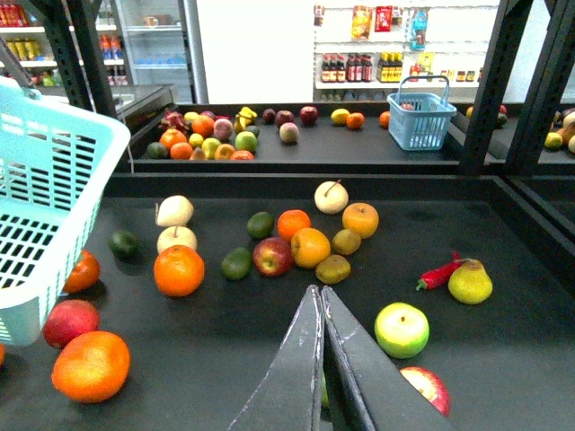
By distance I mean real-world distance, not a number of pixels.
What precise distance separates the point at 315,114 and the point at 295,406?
1680mm

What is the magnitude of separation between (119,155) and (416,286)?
57.7cm

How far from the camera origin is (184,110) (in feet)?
5.672

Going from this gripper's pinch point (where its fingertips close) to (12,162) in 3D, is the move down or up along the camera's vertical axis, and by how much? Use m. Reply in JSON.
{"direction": "up", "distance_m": 0.106}

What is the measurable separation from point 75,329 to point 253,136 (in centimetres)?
95.0

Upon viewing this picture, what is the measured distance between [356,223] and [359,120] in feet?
2.903

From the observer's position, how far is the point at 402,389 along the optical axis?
63 mm

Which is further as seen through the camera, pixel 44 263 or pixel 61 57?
pixel 61 57

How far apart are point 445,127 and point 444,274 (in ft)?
2.640

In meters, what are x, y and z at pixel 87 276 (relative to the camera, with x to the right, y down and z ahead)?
(-0.389, 0.110, 0.691)

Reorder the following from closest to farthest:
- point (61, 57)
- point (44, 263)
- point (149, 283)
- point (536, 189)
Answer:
point (44, 263) → point (149, 283) → point (61, 57) → point (536, 189)

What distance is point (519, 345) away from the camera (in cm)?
58.9

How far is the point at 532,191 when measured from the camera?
2.995 ft

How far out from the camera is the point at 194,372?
553 millimetres

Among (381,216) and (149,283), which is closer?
(149,283)

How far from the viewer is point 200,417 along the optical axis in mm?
493

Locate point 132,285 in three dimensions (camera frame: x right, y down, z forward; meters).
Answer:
(-0.314, 0.133, 0.723)

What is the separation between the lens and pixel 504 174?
1.048m

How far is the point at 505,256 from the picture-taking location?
0.791 metres

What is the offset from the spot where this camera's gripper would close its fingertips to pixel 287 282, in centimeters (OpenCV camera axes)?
(-0.7, 10.5, 62.7)

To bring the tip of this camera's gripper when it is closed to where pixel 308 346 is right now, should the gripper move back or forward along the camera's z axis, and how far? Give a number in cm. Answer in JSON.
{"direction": "back", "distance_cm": 2.6}

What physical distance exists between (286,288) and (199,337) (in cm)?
19.1

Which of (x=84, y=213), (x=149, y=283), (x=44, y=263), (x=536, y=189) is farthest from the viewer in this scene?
(x=536, y=189)

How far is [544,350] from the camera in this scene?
1.904 feet

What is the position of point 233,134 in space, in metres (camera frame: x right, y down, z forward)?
(-0.230, -0.363, 1.520)

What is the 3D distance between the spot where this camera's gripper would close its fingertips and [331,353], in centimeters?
2.0

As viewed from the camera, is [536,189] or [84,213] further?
[536,189]
